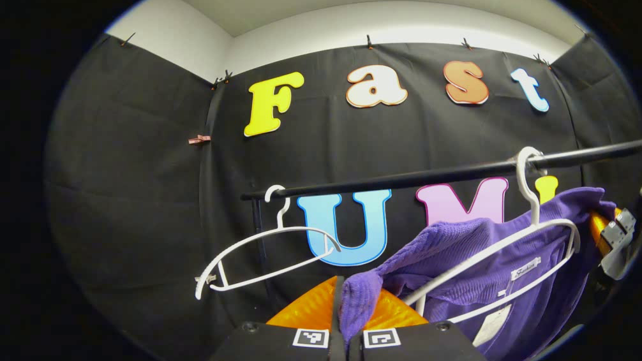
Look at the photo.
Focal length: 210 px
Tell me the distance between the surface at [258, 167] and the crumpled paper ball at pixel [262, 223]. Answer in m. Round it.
This image doesn't seem to have a crumpled paper ball in it.
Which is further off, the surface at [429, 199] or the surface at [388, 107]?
the surface at [388, 107]
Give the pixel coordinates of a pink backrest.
I can't spot any pink backrest.
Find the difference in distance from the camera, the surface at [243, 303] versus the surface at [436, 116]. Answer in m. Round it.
0.17 meters
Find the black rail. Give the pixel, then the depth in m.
[424, 175], 0.21 meters
